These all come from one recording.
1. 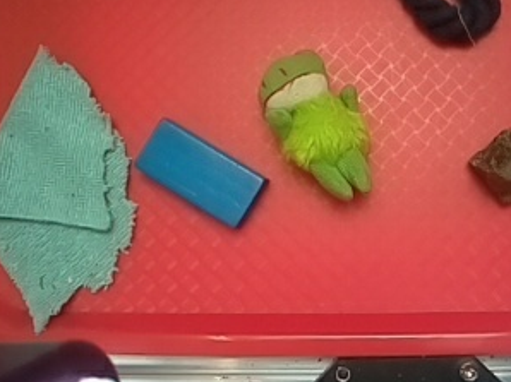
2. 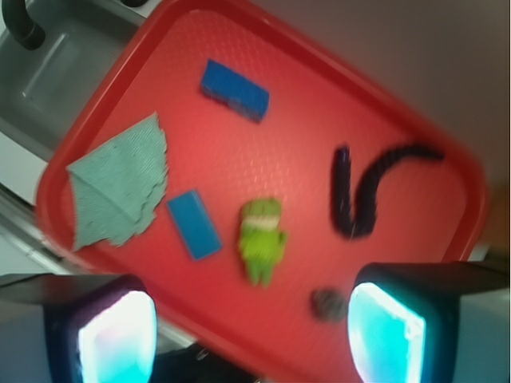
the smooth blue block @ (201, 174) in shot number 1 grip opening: 33 mm
